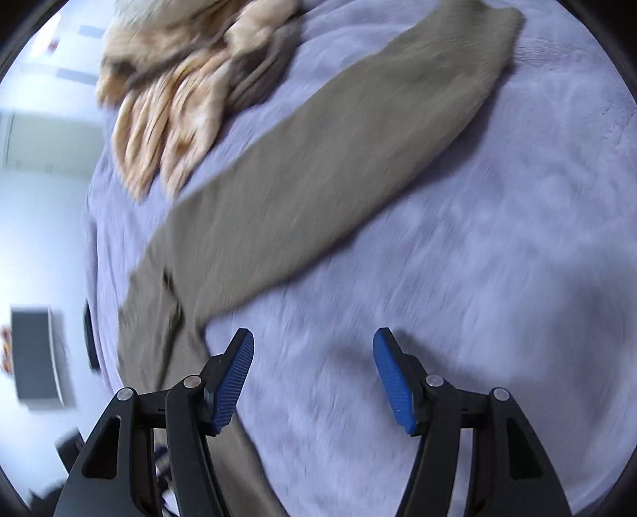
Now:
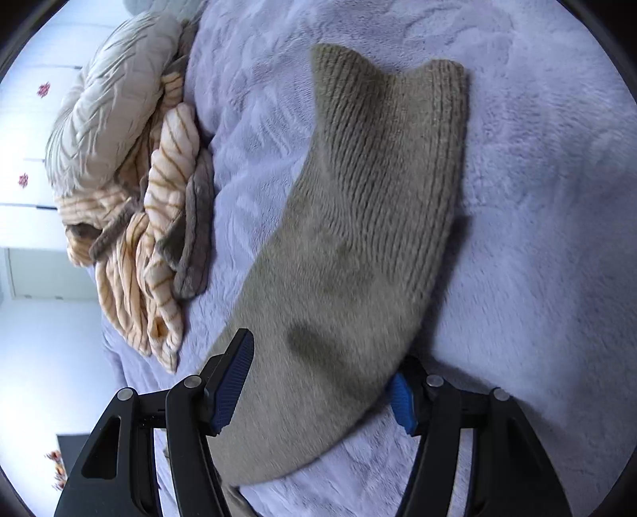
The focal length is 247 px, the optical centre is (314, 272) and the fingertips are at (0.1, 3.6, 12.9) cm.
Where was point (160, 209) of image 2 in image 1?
[249, 34]
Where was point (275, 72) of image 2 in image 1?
out of view
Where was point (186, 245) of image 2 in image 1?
[262, 64]
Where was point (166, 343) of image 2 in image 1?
[184, 159]
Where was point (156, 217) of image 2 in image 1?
[242, 38]
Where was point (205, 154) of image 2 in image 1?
[297, 19]
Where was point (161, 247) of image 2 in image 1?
[236, 59]
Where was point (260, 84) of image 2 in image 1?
out of view
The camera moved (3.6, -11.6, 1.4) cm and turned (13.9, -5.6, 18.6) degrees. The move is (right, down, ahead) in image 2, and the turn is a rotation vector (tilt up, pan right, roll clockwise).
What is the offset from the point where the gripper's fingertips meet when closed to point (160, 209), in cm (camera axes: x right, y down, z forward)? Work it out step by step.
Same point in image 1: (249, 34)
Lens distortion: too large to triangulate
Depth by eye ≈ 23.7 cm
Right of the camera ≈ -17.7 cm
Down from the camera ≈ -7.2 cm
Offset = (right, down, depth) − fingertips = (-17.7, -7.2, 23.7) − (0.1, 3.6, 12.9) = (-17.8, -10.8, 10.8) cm
Between the fingers? no
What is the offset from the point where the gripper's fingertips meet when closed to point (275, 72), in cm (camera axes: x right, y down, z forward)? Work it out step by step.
Same point in image 1: out of view, so can't triangulate
Depth by eye ≈ 14.0 cm
Right of the camera ≈ -3.0 cm
Down from the camera ≈ -15.3 cm
Offset = (right, down, depth) − fingertips = (-3.0, -15.3, 14.0) − (0.1, 3.6, 12.9) = (-3.1, -18.9, 1.1) cm
Between the fingers? no
